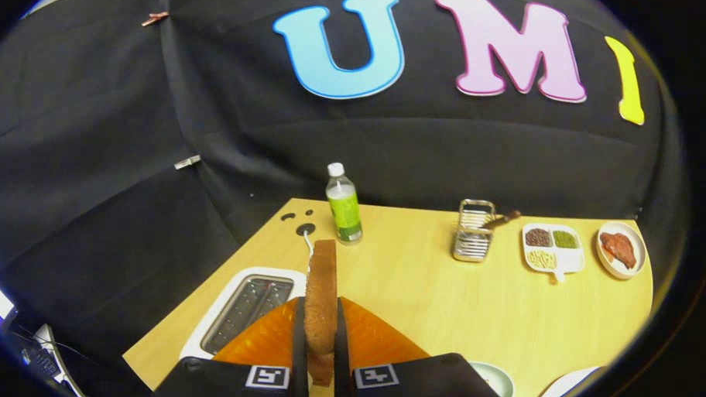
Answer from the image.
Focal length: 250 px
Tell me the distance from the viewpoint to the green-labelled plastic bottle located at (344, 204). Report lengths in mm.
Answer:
Roughly 527 millimetres.
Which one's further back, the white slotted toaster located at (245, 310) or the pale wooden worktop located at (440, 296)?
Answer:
The pale wooden worktop, by depth.
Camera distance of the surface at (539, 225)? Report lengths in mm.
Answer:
Roughly 489 millimetres from the viewpoint.
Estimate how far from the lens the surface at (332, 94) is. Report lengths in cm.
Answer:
The surface at (332, 94) sits about 59.9 centimetres away.
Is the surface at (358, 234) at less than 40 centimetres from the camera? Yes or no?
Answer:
no
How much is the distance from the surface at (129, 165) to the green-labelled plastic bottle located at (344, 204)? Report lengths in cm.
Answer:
Around 64.7 centimetres, point to point.
